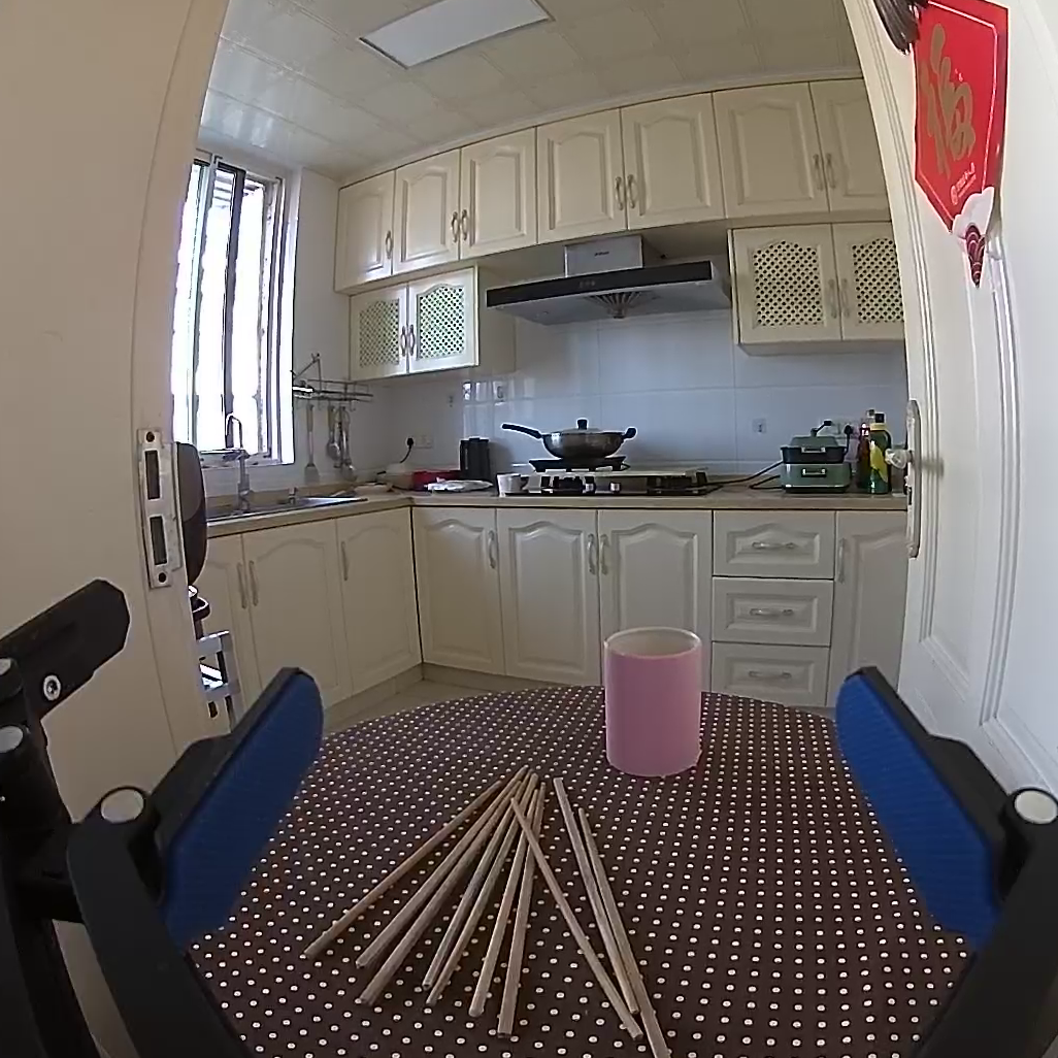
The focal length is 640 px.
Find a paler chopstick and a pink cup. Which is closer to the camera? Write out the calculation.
Paler chopstick: pixel (651, 1020), depth: about 22.0 cm
Pink cup: pixel (651, 666), depth: about 46.6 cm
Compare the depths: 22.0 < 46.6
Closer: paler chopstick
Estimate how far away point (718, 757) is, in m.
0.502
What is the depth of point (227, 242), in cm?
226.9
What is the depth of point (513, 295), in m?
2.342
